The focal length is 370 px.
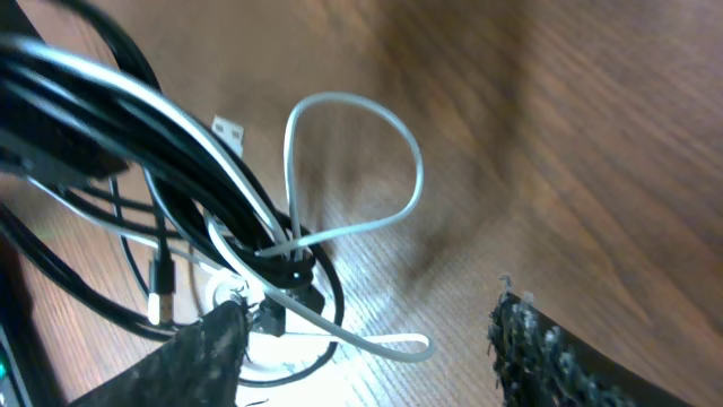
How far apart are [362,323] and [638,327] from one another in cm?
15.6

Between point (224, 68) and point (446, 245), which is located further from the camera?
point (224, 68)

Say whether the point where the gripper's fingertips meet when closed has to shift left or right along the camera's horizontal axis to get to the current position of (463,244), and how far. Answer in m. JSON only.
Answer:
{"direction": "right", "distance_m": 0.066}

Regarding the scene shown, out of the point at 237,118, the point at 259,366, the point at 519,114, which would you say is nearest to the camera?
the point at 519,114

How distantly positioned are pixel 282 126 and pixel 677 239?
257 mm

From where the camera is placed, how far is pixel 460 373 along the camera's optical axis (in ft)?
0.717

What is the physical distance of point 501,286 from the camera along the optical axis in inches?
8.60

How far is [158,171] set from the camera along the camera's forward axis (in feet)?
0.361

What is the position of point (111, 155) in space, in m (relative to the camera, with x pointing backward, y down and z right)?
(-0.113, -0.014, -0.076)

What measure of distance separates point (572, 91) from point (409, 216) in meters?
0.125

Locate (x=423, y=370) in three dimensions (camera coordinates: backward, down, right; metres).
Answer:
(-0.226, 0.104, 0.040)

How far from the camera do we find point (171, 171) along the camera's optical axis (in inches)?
4.39

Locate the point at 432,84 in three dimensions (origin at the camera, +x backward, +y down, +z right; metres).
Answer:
(-0.250, -0.080, 0.050)

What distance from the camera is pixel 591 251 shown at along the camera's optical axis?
0.677 ft

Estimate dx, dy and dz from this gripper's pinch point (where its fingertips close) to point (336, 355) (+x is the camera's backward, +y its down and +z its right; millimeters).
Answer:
(-149, 67, -14)

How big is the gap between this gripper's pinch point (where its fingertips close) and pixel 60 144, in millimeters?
97

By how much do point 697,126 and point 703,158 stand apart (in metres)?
0.019

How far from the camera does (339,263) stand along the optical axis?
0.828 feet

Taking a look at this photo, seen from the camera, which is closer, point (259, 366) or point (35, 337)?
point (259, 366)

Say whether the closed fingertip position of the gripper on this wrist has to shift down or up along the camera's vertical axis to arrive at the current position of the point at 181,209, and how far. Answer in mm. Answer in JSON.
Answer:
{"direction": "up", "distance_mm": 32}

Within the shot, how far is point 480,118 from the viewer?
0.236 m

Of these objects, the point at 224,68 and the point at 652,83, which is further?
the point at 224,68

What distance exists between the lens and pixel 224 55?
31.1 centimetres

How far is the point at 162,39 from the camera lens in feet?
1.108

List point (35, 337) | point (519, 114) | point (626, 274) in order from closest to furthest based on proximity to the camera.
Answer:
point (626, 274)
point (519, 114)
point (35, 337)

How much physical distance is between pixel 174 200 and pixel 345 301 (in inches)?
6.03

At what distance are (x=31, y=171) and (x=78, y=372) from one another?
12.02 inches
